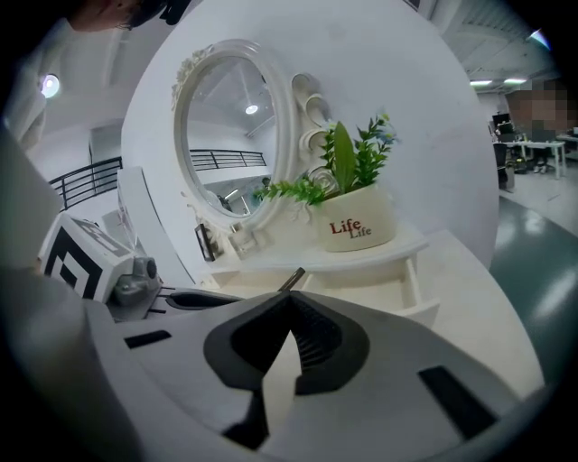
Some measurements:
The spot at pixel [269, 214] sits 0.346 m from the camera.
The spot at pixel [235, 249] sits 0.360 m from the camera.
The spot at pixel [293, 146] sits 0.253 m from the camera.
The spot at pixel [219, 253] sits 0.530 m from the camera.
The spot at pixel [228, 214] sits 0.470 m from the camera.
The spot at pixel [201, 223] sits 0.511 m from the camera.
